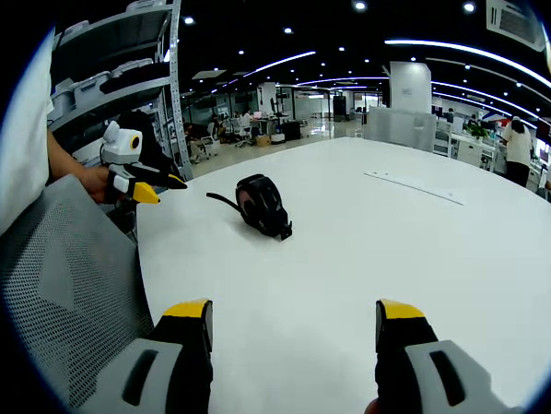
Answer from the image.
If I drew a straight line from the point at x=124, y=264 to the point at x=316, y=164, how long would it be?
A) 38cm
B) 60cm
B
Depth-wise, how much farther is the point at x=316, y=164 than the point at x=269, y=338?
A) 10cm
B) 22cm
C) 47cm
D) 103cm
C
So how far away from us is the point at x=341, y=81 in this picture?
A) 516cm
B) 1107cm
A
Which sits in front relative to the camera, the point at x=248, y=299 or the point at x=124, y=264?
A) the point at x=124, y=264
B) the point at x=248, y=299
B
Give the depth of the point at x=333, y=277 relative to the camera.
A) 80cm
B) 42cm
C) 22cm
D) 11cm
C
Distance from camera to the point at x=228, y=144: does it exceed 400cm?
A) No
B) Yes
B
Checking: how far is the point at x=269, y=338 from the point at x=228, y=144?
A) 1756cm
B) 560cm
C) 992cm
B
